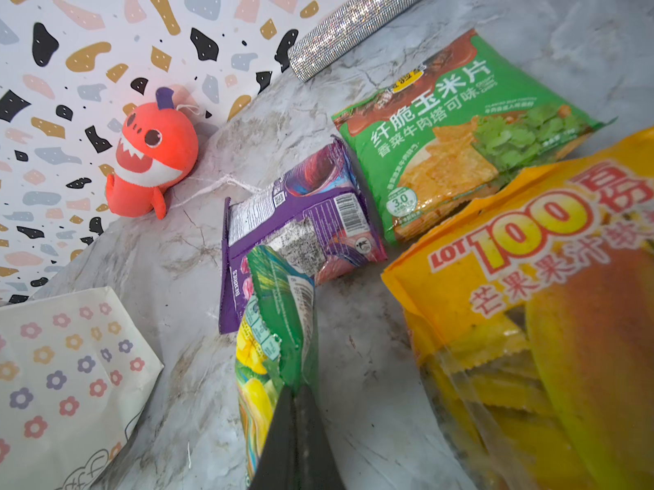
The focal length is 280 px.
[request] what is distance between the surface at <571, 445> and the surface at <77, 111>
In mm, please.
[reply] Roughly 588 mm.
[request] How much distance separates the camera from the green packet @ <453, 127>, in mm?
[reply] Roughly 206 mm.
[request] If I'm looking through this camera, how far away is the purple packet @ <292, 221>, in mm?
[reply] Roughly 229 mm.
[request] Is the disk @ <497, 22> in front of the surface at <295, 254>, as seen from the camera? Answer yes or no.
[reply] Not in this picture.
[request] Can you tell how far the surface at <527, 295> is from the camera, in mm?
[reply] Roughly 114 mm.
